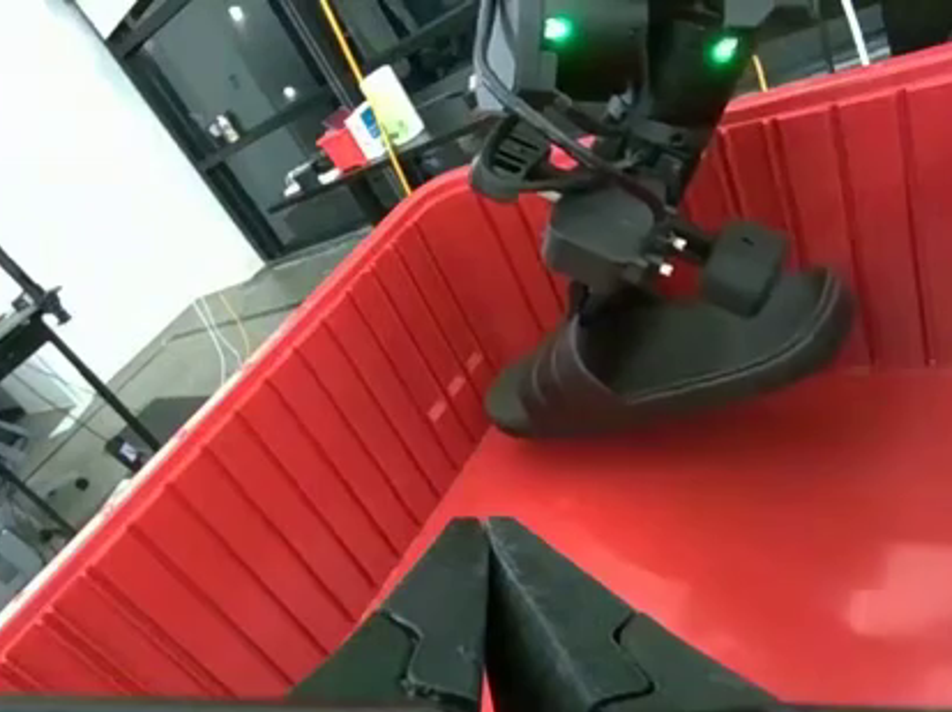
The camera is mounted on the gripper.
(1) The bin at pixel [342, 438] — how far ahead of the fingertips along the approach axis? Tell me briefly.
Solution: 16.3 in or so.
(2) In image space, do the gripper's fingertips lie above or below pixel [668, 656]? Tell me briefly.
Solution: The gripper's fingertips appear above pixel [668, 656] in the image.
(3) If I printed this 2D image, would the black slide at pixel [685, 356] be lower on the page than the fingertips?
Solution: No.
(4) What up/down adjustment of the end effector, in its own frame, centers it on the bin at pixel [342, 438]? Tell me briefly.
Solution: Move 5.6 in down.
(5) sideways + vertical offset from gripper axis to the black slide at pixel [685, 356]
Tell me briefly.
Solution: You'd move 6.1 in to the right and 2.5 in down.
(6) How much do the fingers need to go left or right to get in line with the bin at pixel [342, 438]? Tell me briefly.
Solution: Probably 2.6 in to the left.
